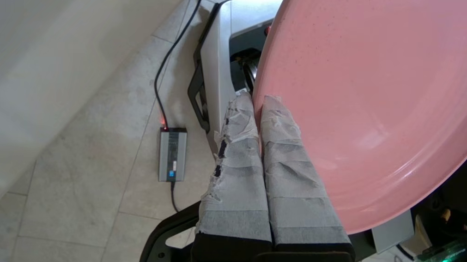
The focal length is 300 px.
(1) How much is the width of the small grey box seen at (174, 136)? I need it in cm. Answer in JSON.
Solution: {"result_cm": 9.8}
